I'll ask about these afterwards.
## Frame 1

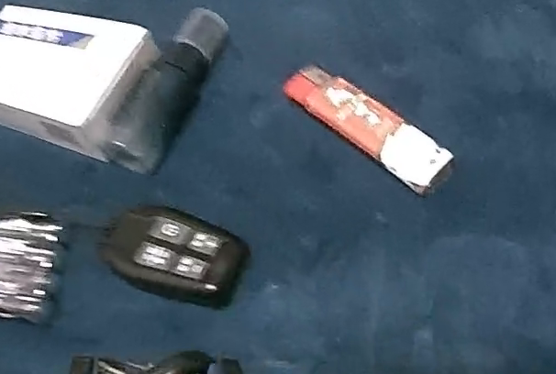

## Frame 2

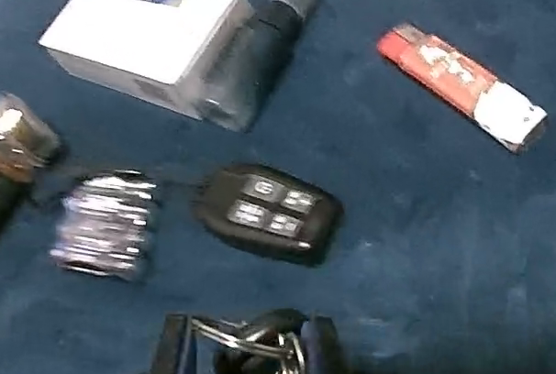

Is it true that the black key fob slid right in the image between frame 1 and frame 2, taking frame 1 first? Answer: Yes.
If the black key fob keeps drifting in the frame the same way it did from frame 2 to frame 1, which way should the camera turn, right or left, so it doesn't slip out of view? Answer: Left.
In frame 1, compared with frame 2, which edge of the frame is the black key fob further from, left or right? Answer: Right.
